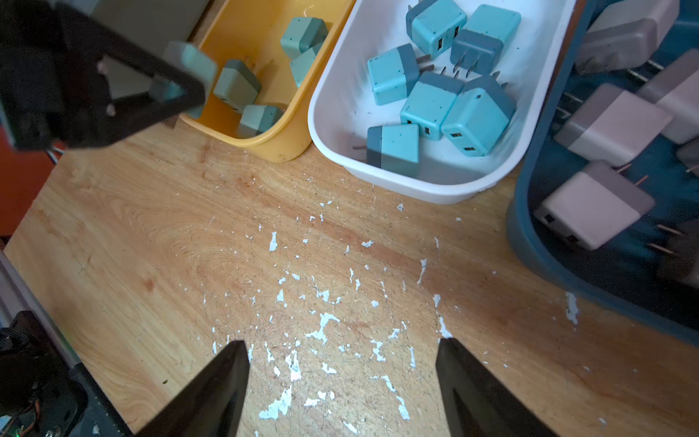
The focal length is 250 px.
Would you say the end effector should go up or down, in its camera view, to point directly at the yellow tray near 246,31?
Up
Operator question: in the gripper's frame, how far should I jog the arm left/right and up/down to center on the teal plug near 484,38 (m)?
Right by 0.123 metres, then up by 0.120 metres
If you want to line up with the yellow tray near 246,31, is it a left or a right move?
Left
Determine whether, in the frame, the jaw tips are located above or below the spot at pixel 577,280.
Below
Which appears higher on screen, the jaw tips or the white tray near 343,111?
The white tray near 343,111
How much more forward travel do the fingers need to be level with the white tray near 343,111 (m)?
Approx. 0.208 metres
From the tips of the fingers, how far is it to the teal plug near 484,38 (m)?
Approx. 0.260 metres
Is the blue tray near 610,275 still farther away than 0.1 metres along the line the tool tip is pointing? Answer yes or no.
No
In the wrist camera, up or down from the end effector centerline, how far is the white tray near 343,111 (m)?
Up by 0.062 metres
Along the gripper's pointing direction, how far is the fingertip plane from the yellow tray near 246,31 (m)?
Approx. 0.325 metres
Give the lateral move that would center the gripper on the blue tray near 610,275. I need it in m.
Right by 0.186 metres
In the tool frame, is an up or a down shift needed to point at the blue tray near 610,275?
Down
